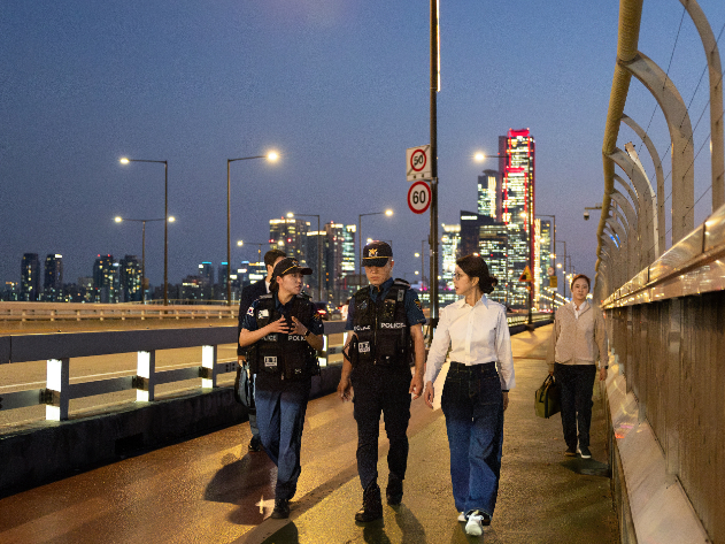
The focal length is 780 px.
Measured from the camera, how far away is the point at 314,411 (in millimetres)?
11456

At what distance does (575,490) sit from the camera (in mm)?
6437

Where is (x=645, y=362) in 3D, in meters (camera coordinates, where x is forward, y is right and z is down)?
(5.60, 2.05, 0.66)

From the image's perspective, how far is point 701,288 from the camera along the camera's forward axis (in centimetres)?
223

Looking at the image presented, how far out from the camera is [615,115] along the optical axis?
805 centimetres

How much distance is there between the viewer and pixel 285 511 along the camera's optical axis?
5.59 metres

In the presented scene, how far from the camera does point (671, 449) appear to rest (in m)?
3.61

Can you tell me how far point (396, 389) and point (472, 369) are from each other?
695 mm

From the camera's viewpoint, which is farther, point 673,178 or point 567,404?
point 567,404

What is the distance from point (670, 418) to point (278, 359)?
3.06 metres

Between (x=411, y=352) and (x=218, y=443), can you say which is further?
(x=218, y=443)

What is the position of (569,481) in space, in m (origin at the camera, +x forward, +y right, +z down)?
(6.81, 1.82, 1.84)

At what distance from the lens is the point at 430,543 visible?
193 inches

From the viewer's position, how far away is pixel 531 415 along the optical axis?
11224 mm

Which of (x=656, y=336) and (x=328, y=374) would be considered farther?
(x=328, y=374)

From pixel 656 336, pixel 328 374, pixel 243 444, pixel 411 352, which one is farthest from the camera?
pixel 328 374

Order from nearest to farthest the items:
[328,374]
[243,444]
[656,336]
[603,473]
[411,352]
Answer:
1. [656,336]
2. [411,352]
3. [603,473]
4. [243,444]
5. [328,374]

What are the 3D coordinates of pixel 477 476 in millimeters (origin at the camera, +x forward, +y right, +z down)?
(5259, 780, 1388)

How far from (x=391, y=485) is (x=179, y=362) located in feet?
43.7

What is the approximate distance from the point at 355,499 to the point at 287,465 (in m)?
0.69

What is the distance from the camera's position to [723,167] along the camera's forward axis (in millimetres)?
3635

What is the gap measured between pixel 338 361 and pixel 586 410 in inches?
313

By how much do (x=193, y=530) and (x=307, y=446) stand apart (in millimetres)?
3323
